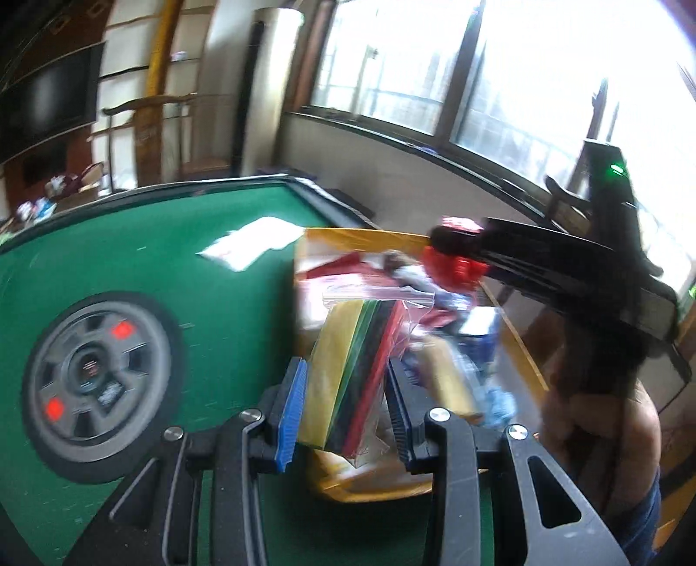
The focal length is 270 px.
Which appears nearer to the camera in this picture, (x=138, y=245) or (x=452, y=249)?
(x=452, y=249)

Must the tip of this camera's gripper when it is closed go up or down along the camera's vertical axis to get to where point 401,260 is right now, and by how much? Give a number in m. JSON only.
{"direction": "up", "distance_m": 0.079}

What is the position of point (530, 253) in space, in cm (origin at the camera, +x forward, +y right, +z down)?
(11.8, 9.9, -2.3)

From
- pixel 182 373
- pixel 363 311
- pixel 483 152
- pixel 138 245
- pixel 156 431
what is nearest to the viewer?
pixel 363 311

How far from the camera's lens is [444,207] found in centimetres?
101.1

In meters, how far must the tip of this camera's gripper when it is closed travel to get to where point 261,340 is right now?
0.15

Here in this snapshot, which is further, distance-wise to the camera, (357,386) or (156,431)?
(156,431)

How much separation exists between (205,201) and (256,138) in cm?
156.1

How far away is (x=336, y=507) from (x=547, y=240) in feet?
0.72

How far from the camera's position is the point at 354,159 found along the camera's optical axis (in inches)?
54.23

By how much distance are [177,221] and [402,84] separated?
1509 millimetres

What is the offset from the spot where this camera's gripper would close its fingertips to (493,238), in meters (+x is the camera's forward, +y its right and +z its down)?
(0.012, 0.090, -0.069)

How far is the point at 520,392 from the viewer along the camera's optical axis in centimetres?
24.3

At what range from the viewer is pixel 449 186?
0.96 m

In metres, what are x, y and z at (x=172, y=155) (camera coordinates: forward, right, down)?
(1.611, -1.380, -1.125)

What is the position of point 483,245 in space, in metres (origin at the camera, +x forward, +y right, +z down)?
(0.153, 0.088, -0.032)

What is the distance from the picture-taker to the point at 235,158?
1745mm

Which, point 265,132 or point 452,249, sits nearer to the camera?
point 452,249

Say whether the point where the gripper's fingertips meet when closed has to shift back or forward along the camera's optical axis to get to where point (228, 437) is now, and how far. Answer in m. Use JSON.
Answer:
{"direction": "back", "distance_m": 0.066}

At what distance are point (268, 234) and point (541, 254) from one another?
0.38 m

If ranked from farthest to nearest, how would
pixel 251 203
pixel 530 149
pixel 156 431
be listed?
pixel 530 149
pixel 251 203
pixel 156 431

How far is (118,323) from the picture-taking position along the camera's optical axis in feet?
0.70

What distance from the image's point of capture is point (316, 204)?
20.95 inches

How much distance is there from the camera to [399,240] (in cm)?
40.1

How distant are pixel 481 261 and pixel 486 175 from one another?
3.204 feet

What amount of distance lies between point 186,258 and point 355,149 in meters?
1.31

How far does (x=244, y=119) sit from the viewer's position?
5.046 feet
